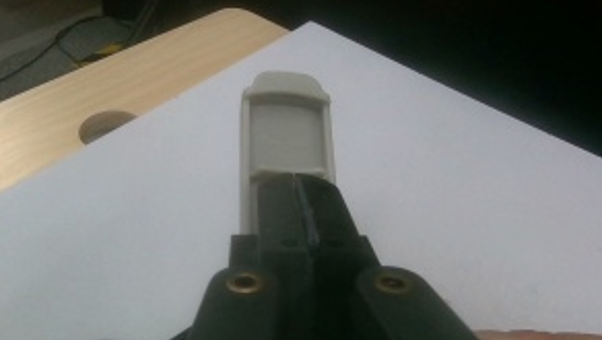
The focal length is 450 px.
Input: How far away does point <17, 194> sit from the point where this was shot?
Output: Depth: 24.7 centimeters.
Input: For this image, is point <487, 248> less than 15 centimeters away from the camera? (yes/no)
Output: no
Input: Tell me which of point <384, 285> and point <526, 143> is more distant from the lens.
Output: Point <526, 143> is more distant.
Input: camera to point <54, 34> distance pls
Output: Close to 157.5 centimeters.
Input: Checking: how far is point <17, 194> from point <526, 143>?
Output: They're about 39.1 centimeters apart.
